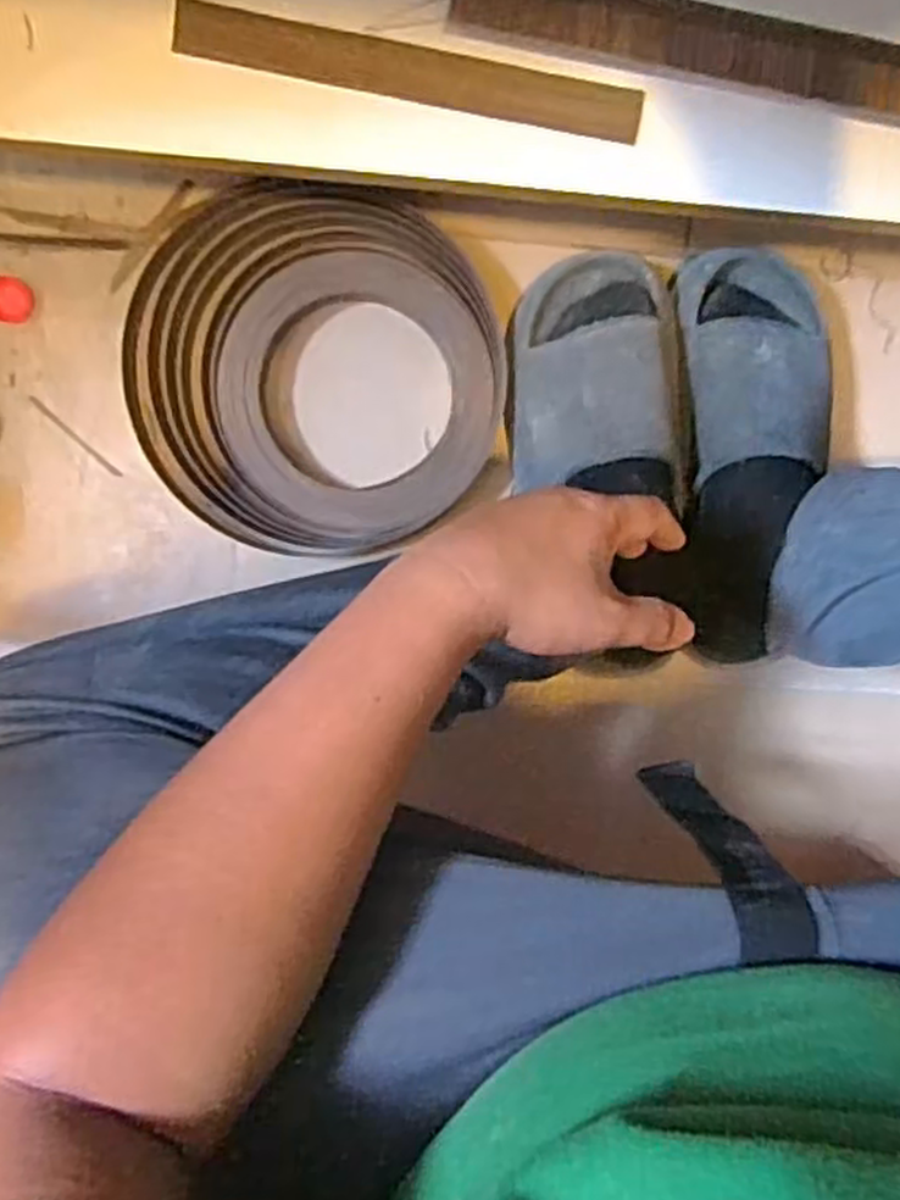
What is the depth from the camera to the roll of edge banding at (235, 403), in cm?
62.9
